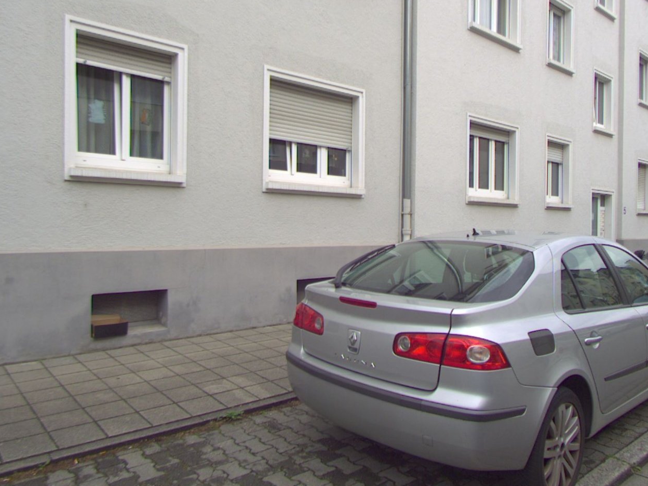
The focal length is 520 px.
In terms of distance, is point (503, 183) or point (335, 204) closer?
point (335, 204)

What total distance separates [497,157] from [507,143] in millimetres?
329

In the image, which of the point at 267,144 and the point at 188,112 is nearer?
the point at 188,112

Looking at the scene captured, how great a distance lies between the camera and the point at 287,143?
7.24 metres

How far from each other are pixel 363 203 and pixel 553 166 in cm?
654

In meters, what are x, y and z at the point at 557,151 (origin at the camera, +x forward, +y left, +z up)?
(11.83, -5.43, 2.05)

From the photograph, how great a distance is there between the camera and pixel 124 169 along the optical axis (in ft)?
19.1

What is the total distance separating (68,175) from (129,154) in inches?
35.6

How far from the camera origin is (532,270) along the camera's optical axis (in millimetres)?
2967

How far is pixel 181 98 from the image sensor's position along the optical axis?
602 centimetres

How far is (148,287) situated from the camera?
226 inches

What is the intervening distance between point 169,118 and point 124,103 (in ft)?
1.73

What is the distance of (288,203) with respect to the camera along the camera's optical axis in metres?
7.05

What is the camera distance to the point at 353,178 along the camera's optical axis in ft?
26.3

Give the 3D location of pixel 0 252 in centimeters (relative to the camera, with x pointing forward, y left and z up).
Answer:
(489, 303, -8)

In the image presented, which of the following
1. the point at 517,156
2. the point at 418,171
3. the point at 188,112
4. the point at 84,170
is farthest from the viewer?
the point at 517,156

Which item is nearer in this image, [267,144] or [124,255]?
[124,255]

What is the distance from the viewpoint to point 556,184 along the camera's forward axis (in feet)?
40.2

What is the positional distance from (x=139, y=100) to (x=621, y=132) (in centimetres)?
1317

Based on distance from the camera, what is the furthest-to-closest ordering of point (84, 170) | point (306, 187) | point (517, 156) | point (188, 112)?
point (517, 156) → point (306, 187) → point (188, 112) → point (84, 170)

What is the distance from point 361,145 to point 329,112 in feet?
2.25

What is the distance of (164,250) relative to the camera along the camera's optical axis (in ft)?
19.2

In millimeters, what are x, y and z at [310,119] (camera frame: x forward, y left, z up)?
(7443, 199, 1728)
